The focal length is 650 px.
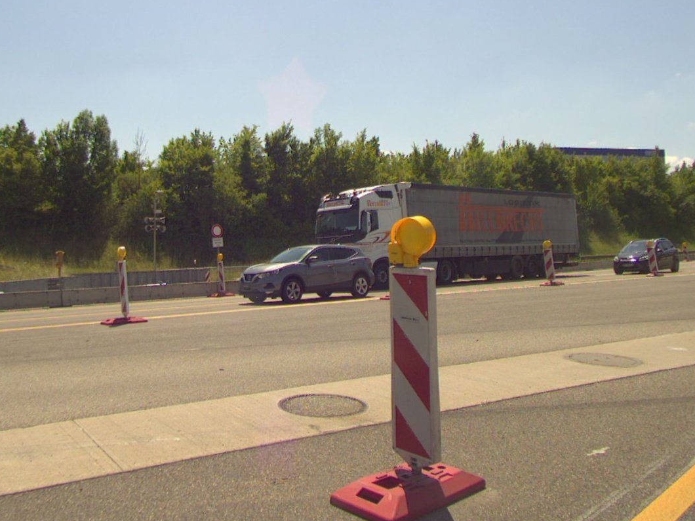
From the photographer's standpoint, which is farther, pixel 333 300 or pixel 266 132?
pixel 266 132

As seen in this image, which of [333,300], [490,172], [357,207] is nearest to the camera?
[333,300]

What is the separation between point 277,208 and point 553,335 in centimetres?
4559

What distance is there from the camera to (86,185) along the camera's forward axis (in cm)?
4874

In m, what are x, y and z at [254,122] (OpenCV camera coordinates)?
(-8.42, -12.05, 57.92)

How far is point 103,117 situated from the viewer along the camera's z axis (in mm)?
49647

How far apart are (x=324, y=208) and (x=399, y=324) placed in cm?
1443

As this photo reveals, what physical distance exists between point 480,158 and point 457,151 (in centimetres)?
1278

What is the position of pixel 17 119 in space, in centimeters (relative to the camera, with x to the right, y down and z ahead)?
(-2611, -1072, 4776)

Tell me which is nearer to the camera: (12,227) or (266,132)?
(12,227)

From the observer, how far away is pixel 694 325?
1086 cm

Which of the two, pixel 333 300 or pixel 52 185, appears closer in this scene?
pixel 333 300

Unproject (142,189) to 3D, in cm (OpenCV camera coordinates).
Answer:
(-1646, -547, 5052)

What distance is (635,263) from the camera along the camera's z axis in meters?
34.3

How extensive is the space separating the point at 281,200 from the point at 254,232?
4253 millimetres

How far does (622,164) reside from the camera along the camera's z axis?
276ft

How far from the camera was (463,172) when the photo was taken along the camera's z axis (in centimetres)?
6376

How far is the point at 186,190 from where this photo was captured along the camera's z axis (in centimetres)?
5385

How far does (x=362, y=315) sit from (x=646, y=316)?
193 inches

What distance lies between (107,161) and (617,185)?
6009 centimetres

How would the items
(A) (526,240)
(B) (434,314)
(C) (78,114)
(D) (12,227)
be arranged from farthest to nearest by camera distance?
(C) (78,114) → (D) (12,227) → (A) (526,240) → (B) (434,314)

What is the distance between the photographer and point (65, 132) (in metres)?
47.5

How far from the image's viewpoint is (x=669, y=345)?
8958 millimetres
